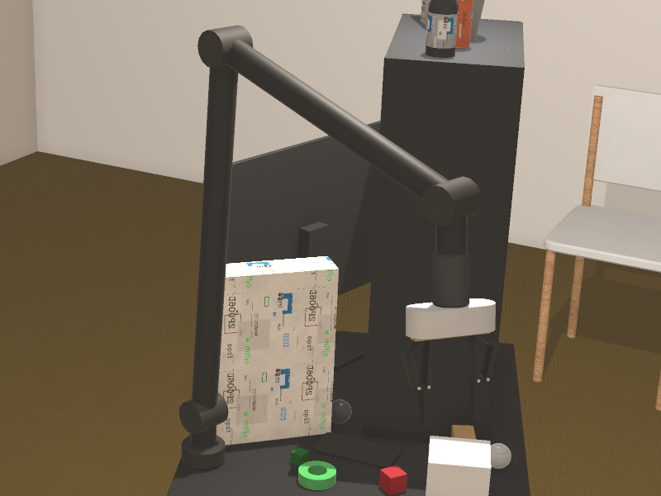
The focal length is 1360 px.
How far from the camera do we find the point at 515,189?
5261mm

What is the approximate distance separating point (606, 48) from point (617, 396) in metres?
1.451

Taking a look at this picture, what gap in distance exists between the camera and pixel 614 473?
366.5 cm

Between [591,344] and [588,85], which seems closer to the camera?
[591,344]

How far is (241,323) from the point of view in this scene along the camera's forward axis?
225.6 centimetres

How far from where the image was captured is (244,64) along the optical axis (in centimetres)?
196.3

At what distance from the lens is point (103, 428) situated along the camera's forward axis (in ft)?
12.383

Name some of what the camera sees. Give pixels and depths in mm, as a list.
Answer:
- block (392,480): 2189 mm
- box (278,349): 2294 mm

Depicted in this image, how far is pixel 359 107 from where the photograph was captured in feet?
17.858

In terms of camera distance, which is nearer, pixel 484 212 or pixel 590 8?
pixel 484 212

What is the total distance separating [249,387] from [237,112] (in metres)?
3.495

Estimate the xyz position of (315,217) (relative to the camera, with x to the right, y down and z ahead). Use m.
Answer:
(-0.029, -0.057, 2.580)

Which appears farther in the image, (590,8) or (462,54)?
(590,8)

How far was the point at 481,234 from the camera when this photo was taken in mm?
2224

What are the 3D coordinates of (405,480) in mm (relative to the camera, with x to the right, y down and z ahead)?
(121, 378, 2203)

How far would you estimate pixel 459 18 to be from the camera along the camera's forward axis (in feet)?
7.238

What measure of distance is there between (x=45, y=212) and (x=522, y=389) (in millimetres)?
2238

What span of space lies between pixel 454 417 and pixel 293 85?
721 mm
